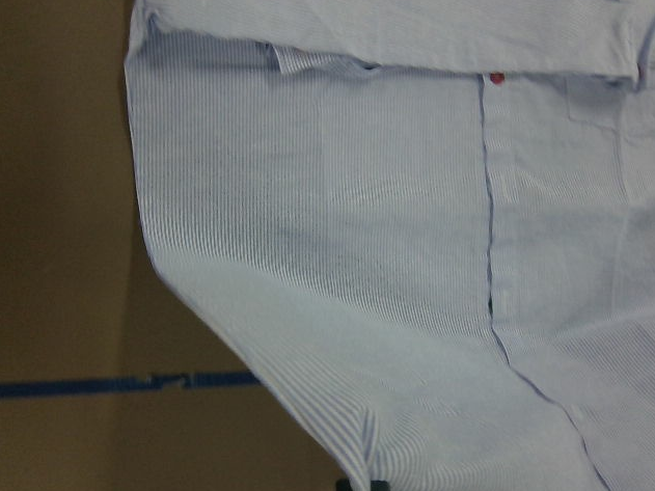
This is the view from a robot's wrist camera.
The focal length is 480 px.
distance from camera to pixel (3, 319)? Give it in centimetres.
30.5 centimetres
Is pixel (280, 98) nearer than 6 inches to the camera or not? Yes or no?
no
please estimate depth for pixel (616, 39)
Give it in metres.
0.417 metres
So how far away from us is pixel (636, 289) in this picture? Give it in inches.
17.2 inches
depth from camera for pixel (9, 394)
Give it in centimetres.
30.7 centimetres
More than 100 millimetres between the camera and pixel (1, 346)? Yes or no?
yes
